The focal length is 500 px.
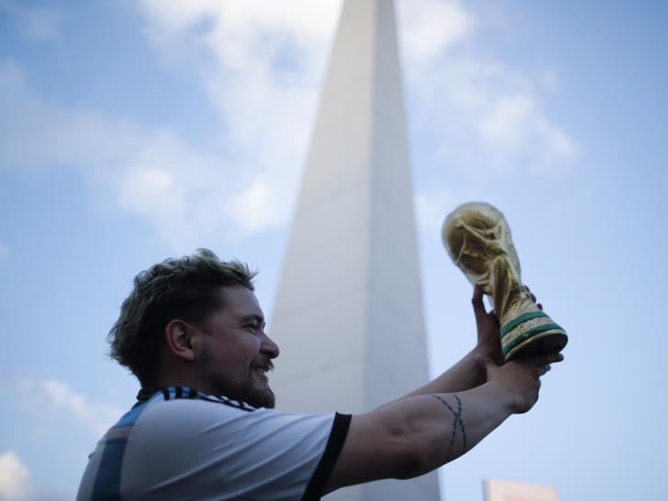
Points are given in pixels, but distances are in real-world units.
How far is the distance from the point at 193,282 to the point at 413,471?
572 mm

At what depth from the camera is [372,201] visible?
15.6ft

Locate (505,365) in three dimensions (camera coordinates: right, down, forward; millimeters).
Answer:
(356, 238, 1007)

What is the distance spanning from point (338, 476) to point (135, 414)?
12.3 inches

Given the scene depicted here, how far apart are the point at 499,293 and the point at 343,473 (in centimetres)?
68

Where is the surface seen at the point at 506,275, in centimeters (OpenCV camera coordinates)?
(43, 6, 122)

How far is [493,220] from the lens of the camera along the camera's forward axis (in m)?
1.35

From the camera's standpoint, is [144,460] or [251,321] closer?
[144,460]

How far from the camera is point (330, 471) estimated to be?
67 cm

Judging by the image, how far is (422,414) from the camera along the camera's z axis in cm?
74

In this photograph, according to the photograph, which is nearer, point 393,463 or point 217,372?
point 393,463

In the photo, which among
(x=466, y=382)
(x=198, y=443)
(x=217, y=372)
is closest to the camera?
(x=198, y=443)

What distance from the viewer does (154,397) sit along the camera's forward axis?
0.79 m

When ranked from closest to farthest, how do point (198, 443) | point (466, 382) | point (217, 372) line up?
point (198, 443), point (217, 372), point (466, 382)

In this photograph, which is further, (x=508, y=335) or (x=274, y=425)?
(x=508, y=335)

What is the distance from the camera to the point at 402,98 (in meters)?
7.46

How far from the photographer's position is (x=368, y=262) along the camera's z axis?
162 inches

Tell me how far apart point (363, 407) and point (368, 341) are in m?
0.56

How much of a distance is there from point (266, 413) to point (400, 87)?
746cm

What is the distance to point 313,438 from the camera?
69 cm

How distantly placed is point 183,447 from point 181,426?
0.09 ft

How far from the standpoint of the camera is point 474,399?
2.71 ft

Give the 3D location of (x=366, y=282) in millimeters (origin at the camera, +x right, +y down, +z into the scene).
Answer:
(266, 256, 3993)
